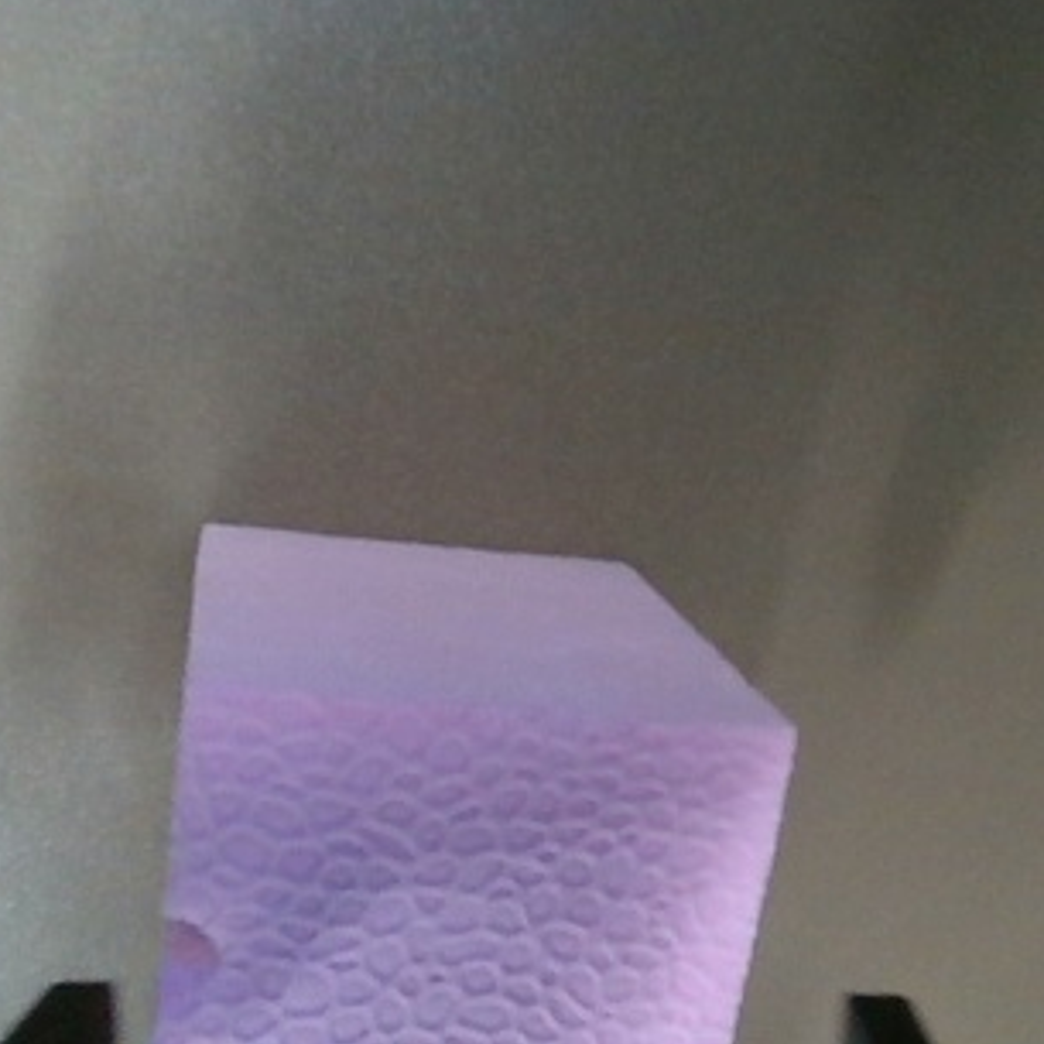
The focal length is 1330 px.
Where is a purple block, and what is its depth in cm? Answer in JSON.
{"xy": [480, 792], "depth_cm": 12.8}
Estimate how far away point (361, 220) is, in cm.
17.1
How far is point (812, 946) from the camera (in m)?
0.215
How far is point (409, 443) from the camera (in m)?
0.180
